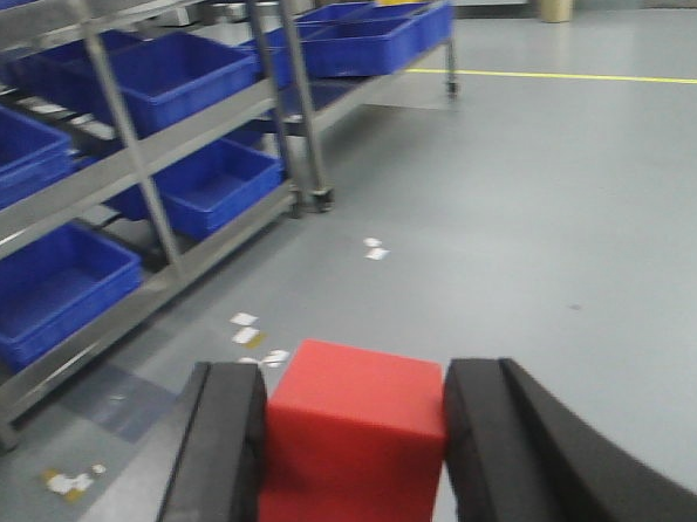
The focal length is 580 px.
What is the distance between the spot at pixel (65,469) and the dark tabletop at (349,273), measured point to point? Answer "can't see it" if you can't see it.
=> can't see it
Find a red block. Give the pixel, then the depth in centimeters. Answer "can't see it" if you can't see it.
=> (352,439), 11 centimetres
